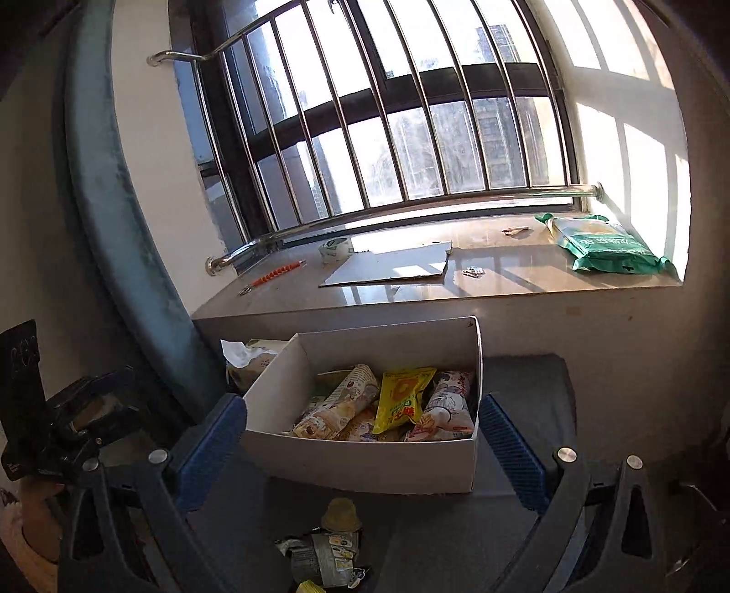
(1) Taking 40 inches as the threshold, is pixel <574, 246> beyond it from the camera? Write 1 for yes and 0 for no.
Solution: 0
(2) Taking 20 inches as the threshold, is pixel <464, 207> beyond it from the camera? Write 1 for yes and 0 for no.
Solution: 1
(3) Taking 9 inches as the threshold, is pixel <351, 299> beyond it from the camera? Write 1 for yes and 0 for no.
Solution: 1
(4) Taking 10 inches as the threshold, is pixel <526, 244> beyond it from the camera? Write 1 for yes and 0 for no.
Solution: 1
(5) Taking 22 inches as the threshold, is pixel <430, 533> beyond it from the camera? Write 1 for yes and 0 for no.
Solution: 0
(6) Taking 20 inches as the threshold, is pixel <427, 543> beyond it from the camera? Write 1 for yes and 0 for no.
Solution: 0
